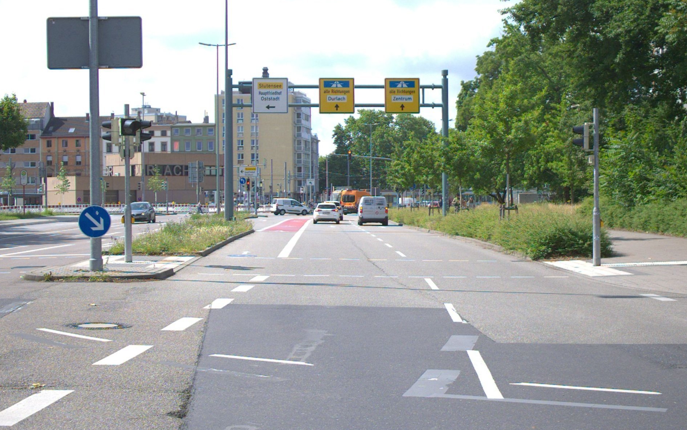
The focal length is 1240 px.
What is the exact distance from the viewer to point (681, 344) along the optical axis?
1296cm

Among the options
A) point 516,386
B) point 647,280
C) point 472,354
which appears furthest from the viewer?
point 647,280

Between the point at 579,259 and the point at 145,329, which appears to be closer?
the point at 145,329

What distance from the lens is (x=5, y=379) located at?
32.8 feet

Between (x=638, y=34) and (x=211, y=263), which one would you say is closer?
(x=211, y=263)

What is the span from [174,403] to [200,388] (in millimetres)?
797

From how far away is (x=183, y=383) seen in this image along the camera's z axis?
992 cm

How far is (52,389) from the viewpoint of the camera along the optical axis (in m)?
9.59

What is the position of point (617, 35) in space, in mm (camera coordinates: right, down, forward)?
(10881, -7063, 49253)

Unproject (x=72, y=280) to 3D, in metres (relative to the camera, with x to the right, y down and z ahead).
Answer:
(-4.69, 1.12, 21.46)

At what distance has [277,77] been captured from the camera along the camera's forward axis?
200 feet

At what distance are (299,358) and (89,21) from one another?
13.4 meters

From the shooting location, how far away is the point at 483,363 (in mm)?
11155

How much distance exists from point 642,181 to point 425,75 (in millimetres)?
16390

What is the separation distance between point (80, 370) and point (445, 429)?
12.6 feet

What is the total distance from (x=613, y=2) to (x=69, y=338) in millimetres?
37243

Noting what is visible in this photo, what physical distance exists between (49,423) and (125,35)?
51.6 feet

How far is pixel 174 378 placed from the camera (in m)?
10.1

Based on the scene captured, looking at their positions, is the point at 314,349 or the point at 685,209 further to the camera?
the point at 685,209

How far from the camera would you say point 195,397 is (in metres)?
9.34

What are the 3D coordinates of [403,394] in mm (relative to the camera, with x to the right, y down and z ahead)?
(457, 1350, 9416)

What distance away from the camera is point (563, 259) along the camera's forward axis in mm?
29432

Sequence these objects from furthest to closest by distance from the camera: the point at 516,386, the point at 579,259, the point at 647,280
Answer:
the point at 579,259 → the point at 647,280 → the point at 516,386
